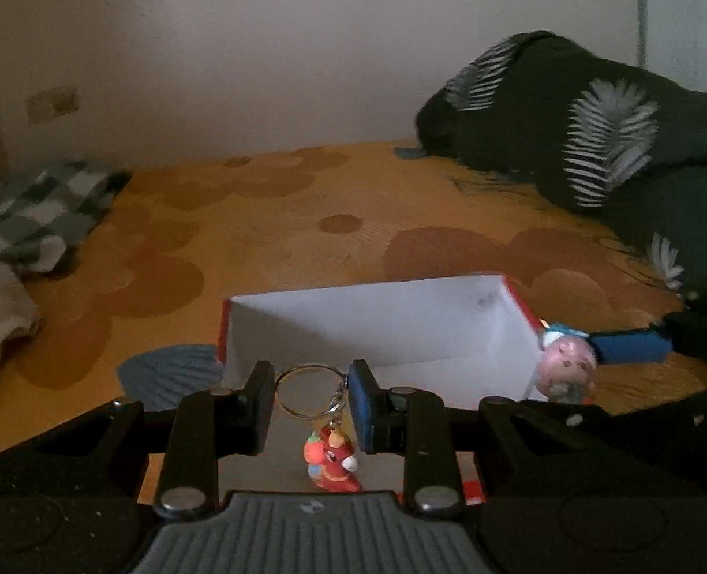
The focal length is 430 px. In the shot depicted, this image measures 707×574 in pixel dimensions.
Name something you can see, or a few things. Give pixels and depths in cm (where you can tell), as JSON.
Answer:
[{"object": "wall", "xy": [257, 27], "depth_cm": 96.8}, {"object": "keyring", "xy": [309, 391]}]

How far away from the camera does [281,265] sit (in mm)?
631

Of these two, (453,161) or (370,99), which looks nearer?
(453,161)

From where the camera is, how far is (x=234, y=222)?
76.1cm

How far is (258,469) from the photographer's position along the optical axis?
1.147 ft

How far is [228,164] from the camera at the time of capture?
1060 millimetres

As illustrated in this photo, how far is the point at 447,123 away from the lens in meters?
0.987

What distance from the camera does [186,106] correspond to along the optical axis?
103.7 centimetres

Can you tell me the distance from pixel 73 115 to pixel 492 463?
1.302m

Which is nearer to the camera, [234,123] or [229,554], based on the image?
[229,554]

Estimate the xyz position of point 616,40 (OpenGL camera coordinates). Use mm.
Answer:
(987, 865, -1163)

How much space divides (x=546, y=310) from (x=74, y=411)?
583mm

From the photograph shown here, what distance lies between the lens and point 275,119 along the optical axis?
1.113m

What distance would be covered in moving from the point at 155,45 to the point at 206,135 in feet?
0.982

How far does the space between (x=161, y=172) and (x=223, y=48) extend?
0.376 meters

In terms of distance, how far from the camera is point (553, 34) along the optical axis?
0.939m

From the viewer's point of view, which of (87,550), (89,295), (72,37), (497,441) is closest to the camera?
(87,550)

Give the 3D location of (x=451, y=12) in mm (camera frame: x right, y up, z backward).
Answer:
(301, 779, -1039)
